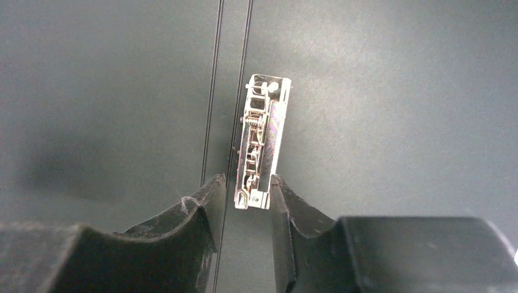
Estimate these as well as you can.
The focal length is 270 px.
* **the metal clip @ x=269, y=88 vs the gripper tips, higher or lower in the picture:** higher
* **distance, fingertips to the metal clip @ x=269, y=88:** 7 cm
